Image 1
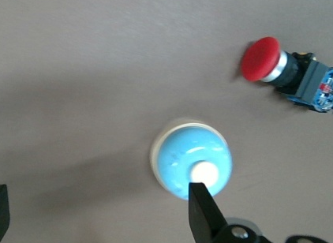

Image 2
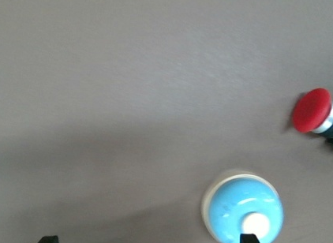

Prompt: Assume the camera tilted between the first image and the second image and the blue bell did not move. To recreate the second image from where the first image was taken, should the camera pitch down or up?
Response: Up.

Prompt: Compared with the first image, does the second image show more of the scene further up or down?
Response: Up.

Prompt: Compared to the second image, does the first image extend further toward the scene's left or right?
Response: Right.

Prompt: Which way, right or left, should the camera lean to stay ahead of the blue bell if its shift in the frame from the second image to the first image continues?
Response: Left.

